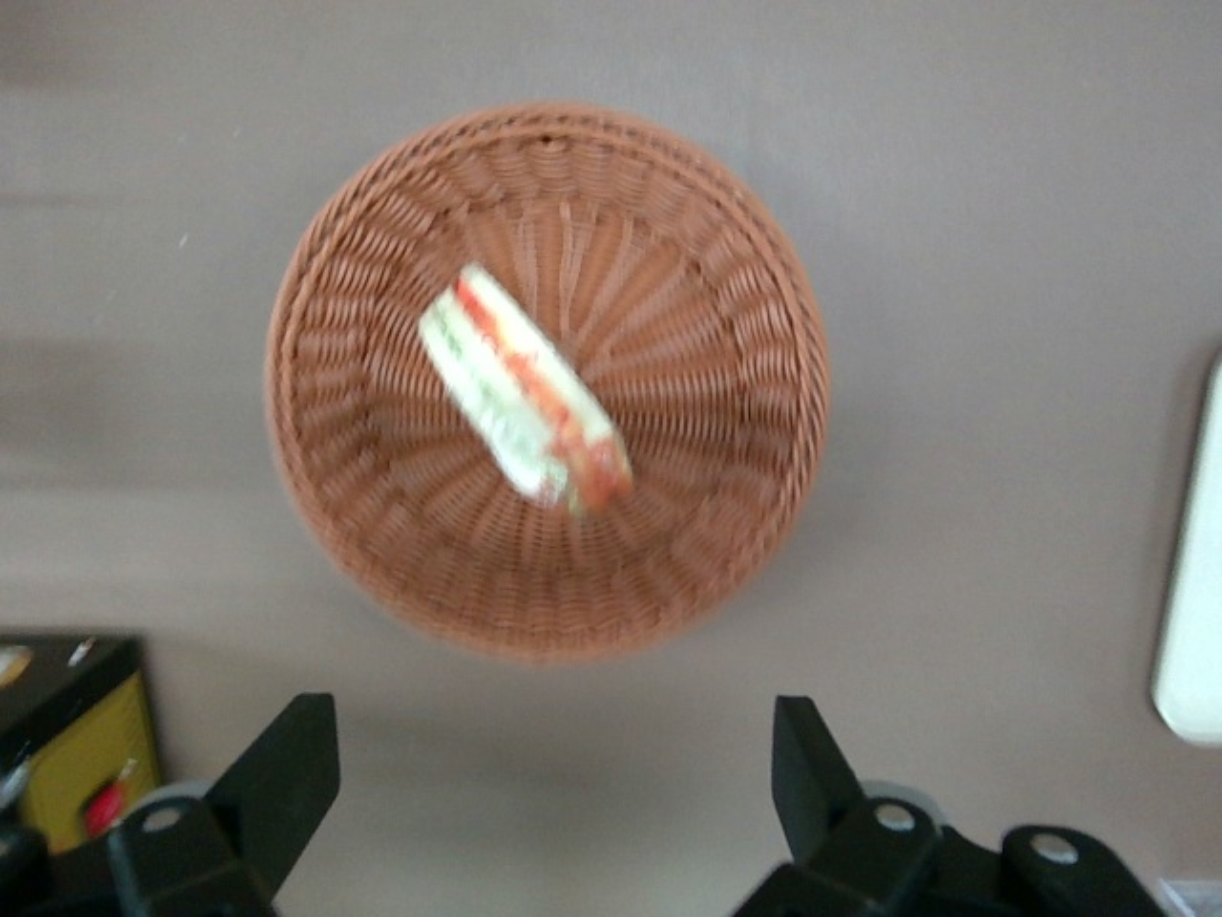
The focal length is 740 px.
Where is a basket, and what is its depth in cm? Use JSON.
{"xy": [646, 262], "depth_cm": 40.9}
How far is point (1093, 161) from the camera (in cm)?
40.1
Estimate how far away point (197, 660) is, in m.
0.49
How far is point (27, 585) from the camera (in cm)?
47.5
